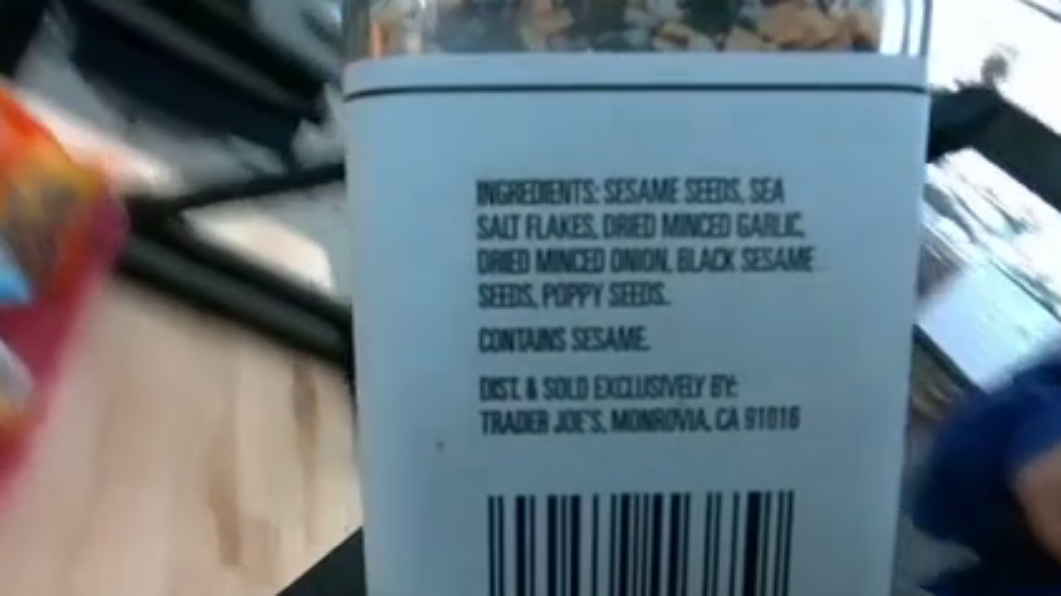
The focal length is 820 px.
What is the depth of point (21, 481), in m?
0.40
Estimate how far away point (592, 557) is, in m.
0.06
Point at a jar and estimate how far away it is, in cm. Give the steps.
Pixel: (637, 104)
Opposite edges: (358, 394), (906, 394)
Size in the image = 906 - 358 = 548 px
Real size ≈ 4.1 cm
Depth = focal length × real size / size in the image = 820 × 4.1 / 548 = 6.1 cm
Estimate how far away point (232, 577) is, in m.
0.45
